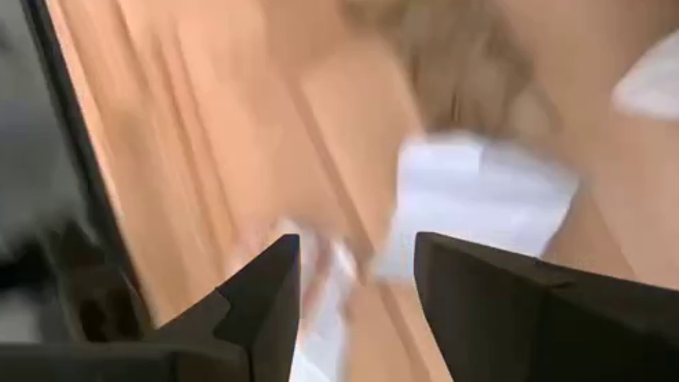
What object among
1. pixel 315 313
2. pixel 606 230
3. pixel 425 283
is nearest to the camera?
pixel 425 283

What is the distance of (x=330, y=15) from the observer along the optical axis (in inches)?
9.39

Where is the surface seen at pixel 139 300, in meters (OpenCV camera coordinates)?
(-0.117, 0.064, 0.255)

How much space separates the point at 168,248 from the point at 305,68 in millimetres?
133

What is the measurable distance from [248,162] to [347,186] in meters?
0.059

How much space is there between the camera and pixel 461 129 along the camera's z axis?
0.219 meters

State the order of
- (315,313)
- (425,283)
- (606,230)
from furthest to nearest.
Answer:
(315,313) → (606,230) → (425,283)

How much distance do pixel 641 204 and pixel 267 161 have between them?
0.590 ft

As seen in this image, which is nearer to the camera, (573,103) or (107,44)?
(573,103)

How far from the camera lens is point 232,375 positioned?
59 millimetres

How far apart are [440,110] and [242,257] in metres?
0.133

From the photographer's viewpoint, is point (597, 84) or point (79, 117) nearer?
point (597, 84)

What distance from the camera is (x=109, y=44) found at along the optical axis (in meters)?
0.274

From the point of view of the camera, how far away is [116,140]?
271 mm

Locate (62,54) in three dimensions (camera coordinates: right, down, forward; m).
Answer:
(-0.187, -0.092, 0.284)

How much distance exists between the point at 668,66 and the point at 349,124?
0.139 m

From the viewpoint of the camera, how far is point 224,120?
0.253 meters

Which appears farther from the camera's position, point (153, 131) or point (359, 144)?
point (153, 131)

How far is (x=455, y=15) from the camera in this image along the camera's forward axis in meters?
0.222

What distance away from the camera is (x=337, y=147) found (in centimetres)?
23.6

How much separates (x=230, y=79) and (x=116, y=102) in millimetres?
81

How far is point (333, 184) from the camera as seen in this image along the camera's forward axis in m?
0.236

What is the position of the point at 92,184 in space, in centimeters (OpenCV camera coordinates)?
(-15.8, -0.4, 27.4)
